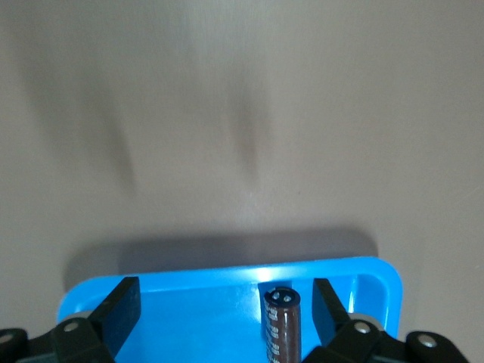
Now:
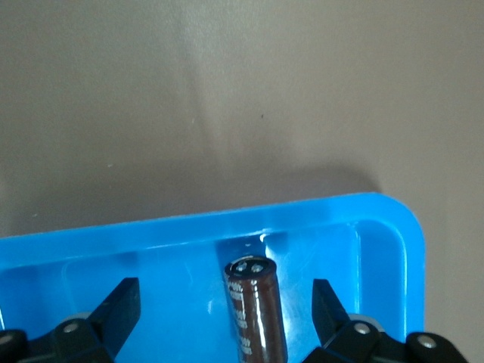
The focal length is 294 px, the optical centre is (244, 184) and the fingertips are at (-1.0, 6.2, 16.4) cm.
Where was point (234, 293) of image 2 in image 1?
[272, 315]
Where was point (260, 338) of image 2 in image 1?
[285, 345]
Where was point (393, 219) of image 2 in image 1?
[382, 275]
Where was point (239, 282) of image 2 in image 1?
[275, 308]
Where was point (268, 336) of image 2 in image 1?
[291, 344]
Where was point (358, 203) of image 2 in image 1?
[360, 264]
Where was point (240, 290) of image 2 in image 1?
[276, 314]
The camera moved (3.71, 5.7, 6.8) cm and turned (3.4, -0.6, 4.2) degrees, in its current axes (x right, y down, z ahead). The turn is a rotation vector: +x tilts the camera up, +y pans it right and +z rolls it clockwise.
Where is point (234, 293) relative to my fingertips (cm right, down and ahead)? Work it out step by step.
Match in image 1: (272, 315)
Lens distortion: small
With the camera's turn undone = (272, 315) rotated by (-3.4, 0.6, -4.2) degrees = (286, 334)
Disparity in x = 286 - 234 = 52 px
Pixels from centre = 286 - 244 = 42 px
Depth = (focal length * move right - pixels from centre * move ahead) / disparity = (294 * 3.71 - 42 * 6.8) / 52 = (1090.74 - 285.6) / 52 = 805.14 / 52 = 15.5 cm
Right of the camera = (x - centre x) * depth / focal length = (234 - 244) * 15.5 / 294 = -0.5 cm
Down from the camera = (y - centre y) * depth / focal length = (293 - 184) * 15.5 / 294 = 5.7 cm
From the fingertips = (right, down, depth) - fingertips = (-0.5, 5.7, 15.5) - (-1.0, 6.2, 16.4) = (0.5, -0.5, -0.9) cm
Would closing now pinch that exact spot? yes
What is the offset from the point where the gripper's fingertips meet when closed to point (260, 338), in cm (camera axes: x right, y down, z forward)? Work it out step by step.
Match in image 1: (285, 345)
Lens distortion: small
With the camera's turn undone = (285, 345) rotated by (-3.4, 0.6, -4.2) degrees = (302, 365)
Disparity in x = 302 - 260 = 42 px
Pixels from centre = 302 - 244 = 58 px
Depth = (focal length * move right - pixels from centre * move ahead) / disparity = (294 * 3.71 - 58 * 6.8) / 42 = (1090.74 - 394.4) / 42 = 696.34 / 42 = 16.6 cm
Right of the camera = (x - centre x) * depth / focal length = (260 - 244) * 16.6 / 294 = 0.9 cm
Down from the camera = (y - centre y) * depth / focal length = (338 - 184) * 16.6 / 294 = 8.7 cm
From the fingertips = (right, down, depth) - fingertips = (0.9, 8.7, 16.6) - (-1.0, 6.2, 16.4) = (1.9, 2.5, 0.2) cm
Would closing now pinch that exact spot? no
